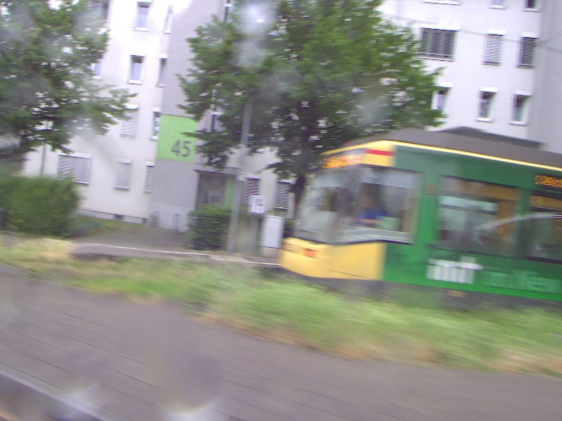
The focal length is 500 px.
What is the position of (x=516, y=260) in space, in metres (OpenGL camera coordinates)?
(4.20, -0.87, -9.82)

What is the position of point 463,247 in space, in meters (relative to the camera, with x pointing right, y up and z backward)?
(3.18, -0.64, -9.45)

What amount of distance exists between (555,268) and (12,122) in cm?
1442

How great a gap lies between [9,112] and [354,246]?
36.4ft

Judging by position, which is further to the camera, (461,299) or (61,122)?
(61,122)

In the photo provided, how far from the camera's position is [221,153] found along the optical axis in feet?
55.9

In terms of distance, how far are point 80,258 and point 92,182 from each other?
15.6m

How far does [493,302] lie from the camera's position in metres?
9.64

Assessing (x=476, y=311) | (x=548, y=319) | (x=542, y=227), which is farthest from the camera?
(x=542, y=227)

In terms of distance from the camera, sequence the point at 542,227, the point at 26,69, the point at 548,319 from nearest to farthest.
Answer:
the point at 548,319, the point at 542,227, the point at 26,69

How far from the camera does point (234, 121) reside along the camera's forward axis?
1529 centimetres

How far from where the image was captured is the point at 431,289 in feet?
30.5

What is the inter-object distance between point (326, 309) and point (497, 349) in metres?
2.06

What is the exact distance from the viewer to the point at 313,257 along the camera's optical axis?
365 inches

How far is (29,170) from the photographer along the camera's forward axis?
2459 centimetres

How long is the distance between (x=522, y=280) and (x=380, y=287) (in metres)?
2.76

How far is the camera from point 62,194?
13374 mm

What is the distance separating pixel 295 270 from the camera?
9.49 metres

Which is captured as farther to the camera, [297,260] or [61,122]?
[61,122]

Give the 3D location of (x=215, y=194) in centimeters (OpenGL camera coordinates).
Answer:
(-411, 93, -3074)

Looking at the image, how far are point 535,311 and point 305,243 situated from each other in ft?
13.0

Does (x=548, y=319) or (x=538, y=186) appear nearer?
(x=548, y=319)

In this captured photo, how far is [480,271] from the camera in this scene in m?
9.60
